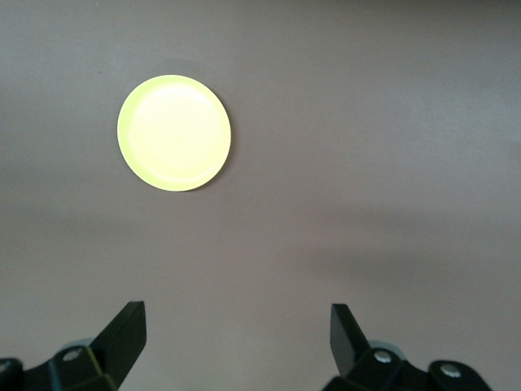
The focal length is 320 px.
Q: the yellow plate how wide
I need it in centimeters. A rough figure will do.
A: 19
